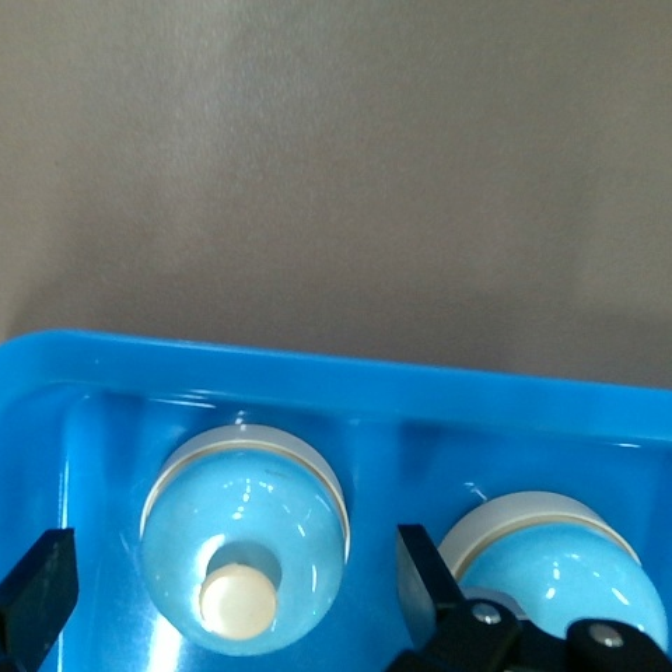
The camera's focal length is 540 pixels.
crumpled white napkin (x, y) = Not in view
